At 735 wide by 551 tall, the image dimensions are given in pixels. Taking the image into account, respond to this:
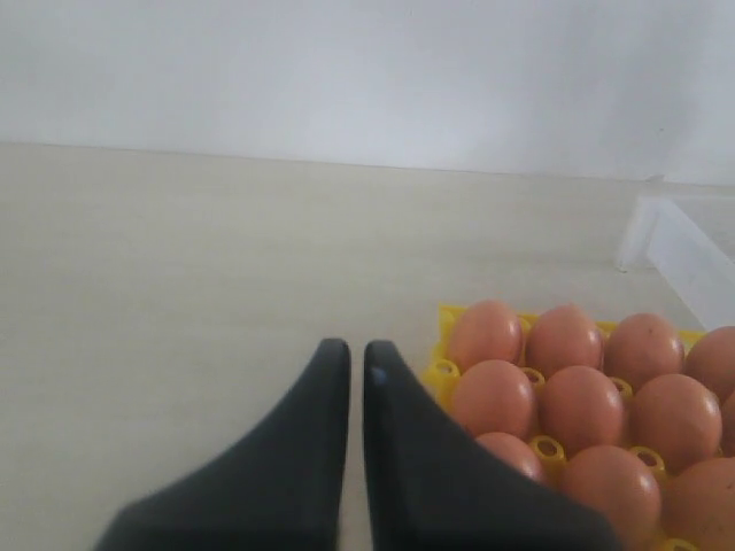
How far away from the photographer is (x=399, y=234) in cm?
54.9

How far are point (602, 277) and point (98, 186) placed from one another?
50.9 centimetres

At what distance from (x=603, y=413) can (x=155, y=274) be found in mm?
352

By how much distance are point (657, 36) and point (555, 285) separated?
0.314m

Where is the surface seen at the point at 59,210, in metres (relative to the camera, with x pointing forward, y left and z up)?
(0.552, 0.296, 0.038)

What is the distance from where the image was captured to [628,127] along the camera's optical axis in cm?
65.8

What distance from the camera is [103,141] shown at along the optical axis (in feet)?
2.235

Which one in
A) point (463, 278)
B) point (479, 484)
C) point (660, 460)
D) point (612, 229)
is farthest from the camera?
point (612, 229)

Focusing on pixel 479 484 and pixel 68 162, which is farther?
pixel 68 162

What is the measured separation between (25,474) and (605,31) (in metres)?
0.631

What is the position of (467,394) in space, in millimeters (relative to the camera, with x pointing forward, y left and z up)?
(289, -52, -74)

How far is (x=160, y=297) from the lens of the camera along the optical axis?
1.451ft

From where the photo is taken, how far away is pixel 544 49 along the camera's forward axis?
61.2cm

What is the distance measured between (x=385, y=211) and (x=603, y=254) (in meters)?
0.216

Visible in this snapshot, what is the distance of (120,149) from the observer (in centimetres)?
68.6

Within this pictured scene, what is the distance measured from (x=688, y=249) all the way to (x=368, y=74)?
37.6 centimetres

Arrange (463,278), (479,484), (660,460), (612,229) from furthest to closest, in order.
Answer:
(612,229) → (463,278) → (660,460) → (479,484)

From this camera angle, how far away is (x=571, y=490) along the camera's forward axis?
25.0cm

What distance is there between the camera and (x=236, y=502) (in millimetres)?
58

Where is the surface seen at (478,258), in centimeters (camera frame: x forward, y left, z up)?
(52.0, -10.4, -0.8)

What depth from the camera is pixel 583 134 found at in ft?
2.176

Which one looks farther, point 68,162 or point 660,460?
point 68,162

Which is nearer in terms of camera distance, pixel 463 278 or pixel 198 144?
pixel 463 278
